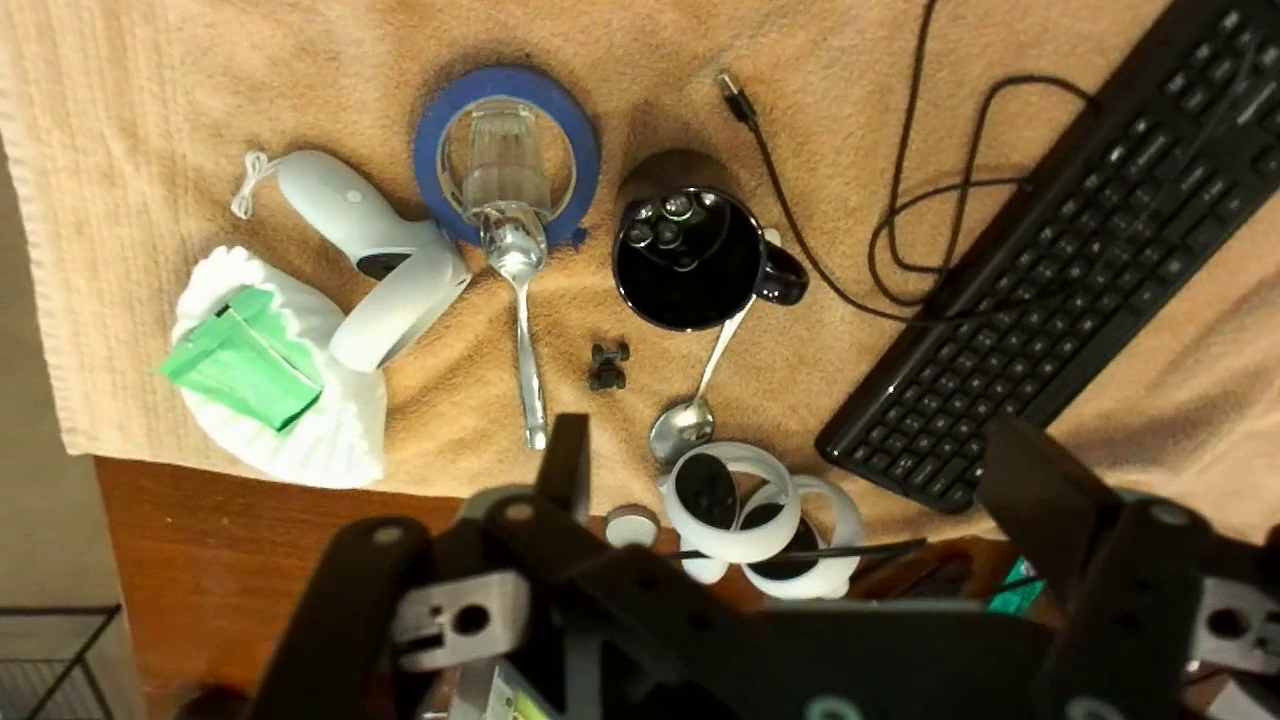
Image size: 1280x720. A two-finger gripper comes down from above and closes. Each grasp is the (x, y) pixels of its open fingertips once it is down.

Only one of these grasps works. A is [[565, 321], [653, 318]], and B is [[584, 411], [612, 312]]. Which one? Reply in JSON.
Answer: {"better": "B", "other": "misses"}

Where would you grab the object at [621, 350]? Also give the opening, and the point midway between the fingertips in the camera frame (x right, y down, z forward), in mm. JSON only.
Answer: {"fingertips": [[605, 328], [609, 398]], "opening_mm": 56, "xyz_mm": [-26, 1, 515]}

